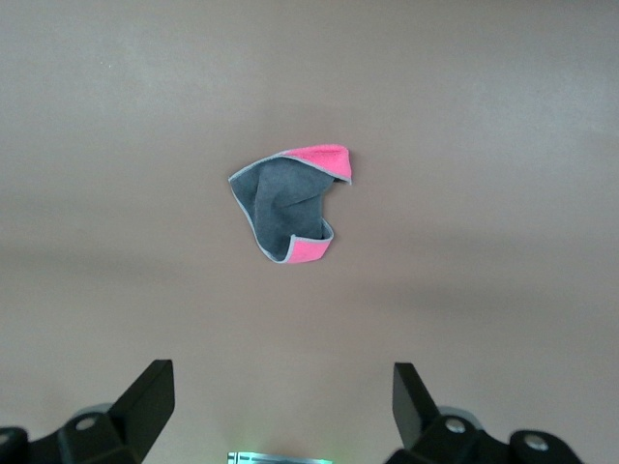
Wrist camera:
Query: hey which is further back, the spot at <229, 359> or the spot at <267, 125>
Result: The spot at <229, 359>
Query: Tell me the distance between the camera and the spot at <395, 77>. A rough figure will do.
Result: 53 centimeters
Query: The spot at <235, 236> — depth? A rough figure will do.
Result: 58 centimeters
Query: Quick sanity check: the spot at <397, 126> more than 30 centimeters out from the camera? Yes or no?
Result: Yes
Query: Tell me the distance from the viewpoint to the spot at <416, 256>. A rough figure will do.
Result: 59 centimeters
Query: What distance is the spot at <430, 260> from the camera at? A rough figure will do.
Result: 59 centimeters
